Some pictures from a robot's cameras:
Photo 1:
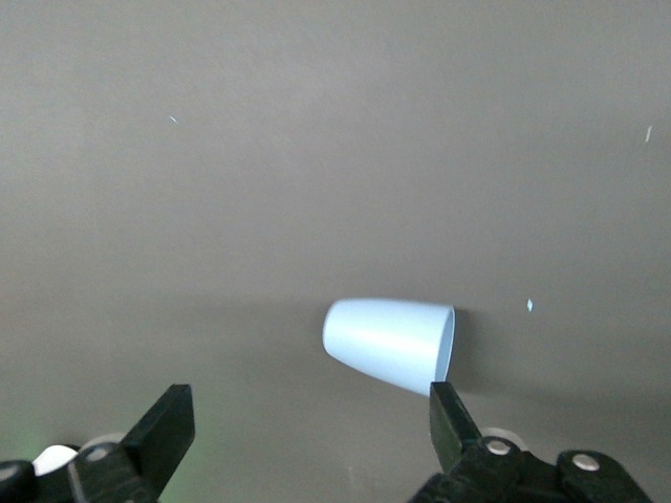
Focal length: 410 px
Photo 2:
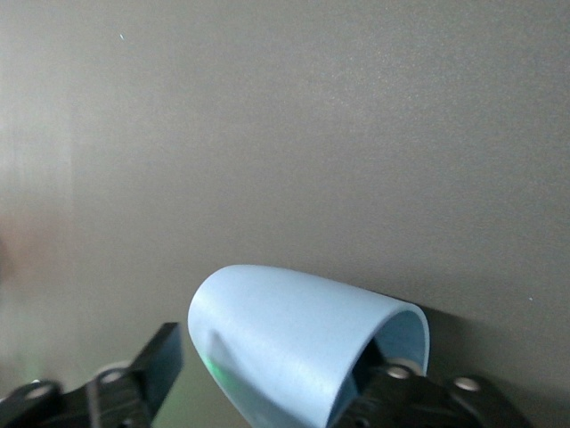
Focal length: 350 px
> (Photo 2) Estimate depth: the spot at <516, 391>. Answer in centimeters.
13.9 centimetres
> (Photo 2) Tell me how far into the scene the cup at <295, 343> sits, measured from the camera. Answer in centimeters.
12.2 centimetres
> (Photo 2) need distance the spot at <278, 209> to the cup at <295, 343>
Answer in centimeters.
10.7 centimetres
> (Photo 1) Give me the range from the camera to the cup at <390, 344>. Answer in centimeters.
33.7 centimetres
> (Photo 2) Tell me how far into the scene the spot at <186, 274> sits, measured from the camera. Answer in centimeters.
28.1 centimetres
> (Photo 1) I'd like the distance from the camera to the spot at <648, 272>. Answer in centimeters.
32.1 centimetres
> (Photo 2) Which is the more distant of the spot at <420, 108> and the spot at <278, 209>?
the spot at <278, 209>
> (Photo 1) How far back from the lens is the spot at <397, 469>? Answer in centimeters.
42.4 centimetres
